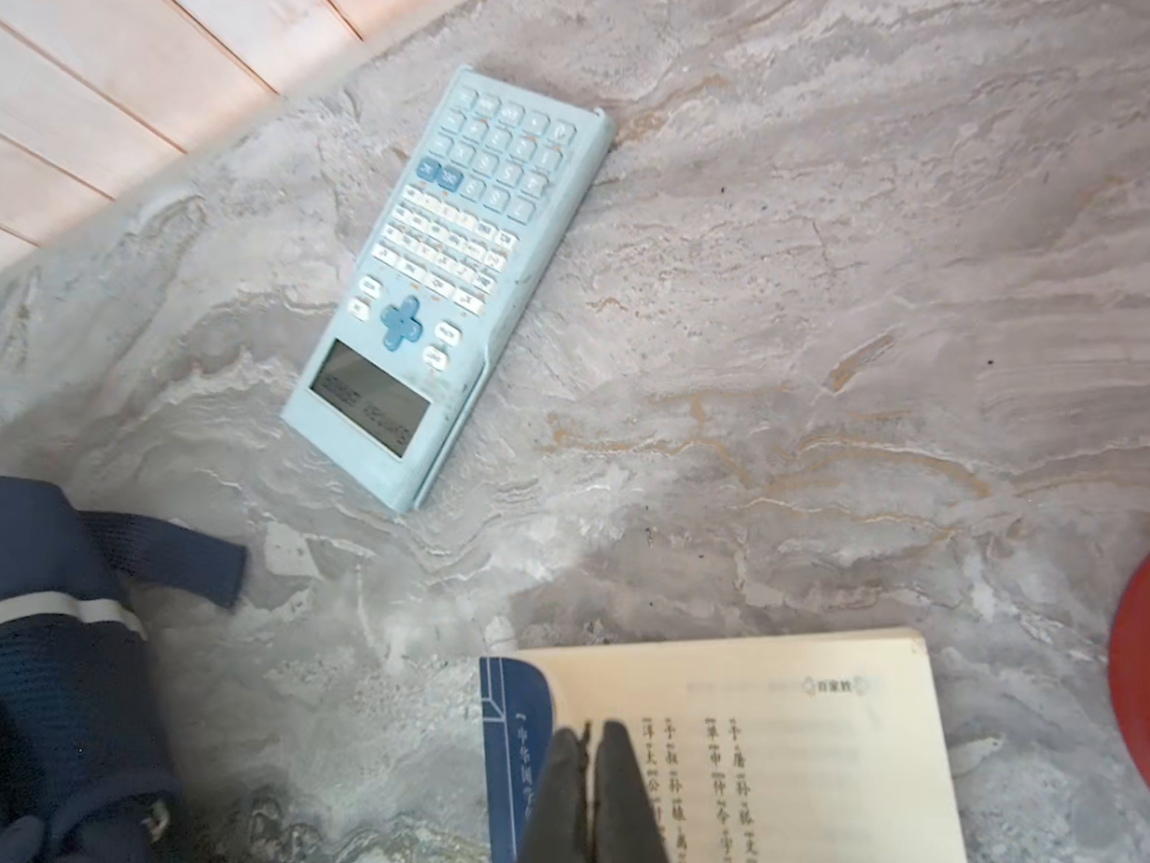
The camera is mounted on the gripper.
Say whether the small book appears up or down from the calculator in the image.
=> Down.
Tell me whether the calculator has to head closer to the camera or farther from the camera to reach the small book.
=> Closer.
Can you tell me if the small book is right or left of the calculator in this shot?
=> Right.
